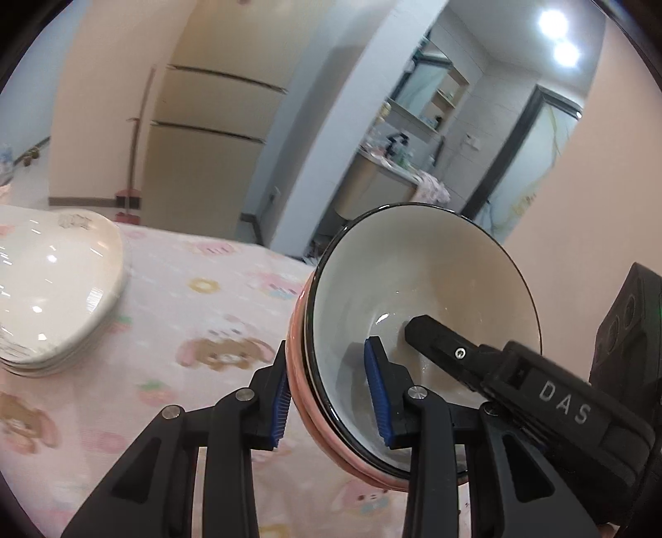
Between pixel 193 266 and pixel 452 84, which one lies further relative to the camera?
pixel 452 84

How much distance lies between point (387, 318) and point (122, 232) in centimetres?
36.0

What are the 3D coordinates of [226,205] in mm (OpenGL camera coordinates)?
(-495, 348, -1110)

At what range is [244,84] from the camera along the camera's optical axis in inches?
29.16

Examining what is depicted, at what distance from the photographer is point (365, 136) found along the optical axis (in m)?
1.25

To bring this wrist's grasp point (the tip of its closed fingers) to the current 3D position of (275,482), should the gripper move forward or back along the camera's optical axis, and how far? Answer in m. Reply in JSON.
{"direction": "forward", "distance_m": 0.025}

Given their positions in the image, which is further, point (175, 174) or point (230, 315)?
point (175, 174)

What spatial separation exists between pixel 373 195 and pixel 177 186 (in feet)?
3.52

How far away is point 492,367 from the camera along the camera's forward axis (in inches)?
2.66

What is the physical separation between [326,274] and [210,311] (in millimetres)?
215

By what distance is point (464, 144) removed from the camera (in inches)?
64.08

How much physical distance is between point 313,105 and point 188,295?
4.423ft

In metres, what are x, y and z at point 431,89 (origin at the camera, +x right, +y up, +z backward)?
(0.761, 1.435, -1.416)

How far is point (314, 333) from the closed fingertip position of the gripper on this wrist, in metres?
0.05

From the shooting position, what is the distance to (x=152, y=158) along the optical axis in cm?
78.8

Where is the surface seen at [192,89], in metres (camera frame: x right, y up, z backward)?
(-0.534, 0.733, -0.667)

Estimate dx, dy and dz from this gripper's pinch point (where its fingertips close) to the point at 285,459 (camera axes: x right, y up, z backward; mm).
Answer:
(-38, -120, -45)

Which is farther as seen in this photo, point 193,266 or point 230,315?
point 193,266

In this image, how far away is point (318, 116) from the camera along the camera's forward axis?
3.626 feet

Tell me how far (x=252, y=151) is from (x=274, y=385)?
3.651 feet

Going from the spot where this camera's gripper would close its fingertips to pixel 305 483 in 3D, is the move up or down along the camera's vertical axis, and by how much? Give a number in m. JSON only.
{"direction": "down", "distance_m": 0.139}

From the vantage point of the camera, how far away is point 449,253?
12.5 centimetres

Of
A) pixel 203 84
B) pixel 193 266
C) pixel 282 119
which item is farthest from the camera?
pixel 282 119

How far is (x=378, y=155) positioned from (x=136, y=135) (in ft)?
4.35

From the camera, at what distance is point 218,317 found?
25.8 cm

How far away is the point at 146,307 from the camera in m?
0.22

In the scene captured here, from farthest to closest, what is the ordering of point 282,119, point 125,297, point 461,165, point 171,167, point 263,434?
1. point 461,165
2. point 282,119
3. point 171,167
4. point 125,297
5. point 263,434
